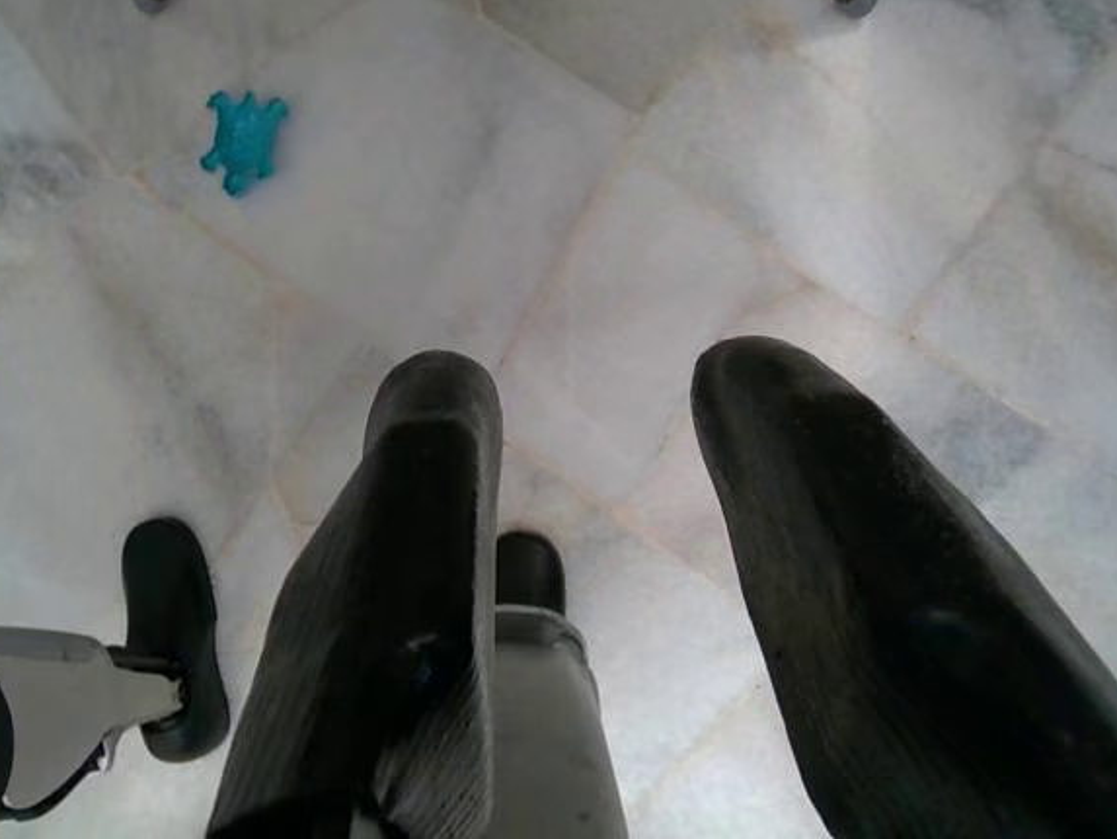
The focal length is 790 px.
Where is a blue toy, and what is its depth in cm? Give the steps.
Position in the image: (240, 137)
Opposite edges: (237, 195), (250, 92)
Size in pixels = √((250 − 237)² + (195 − 92)²) = 104 px
Actual size ≈ 9.0 cm
Distance from the camera = focal length × actual size ÷ size in pixels = 790 × 9.0 ÷ 104 = 68.4 cm
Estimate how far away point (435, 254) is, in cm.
66.9
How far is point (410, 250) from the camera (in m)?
0.67
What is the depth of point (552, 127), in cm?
67.2
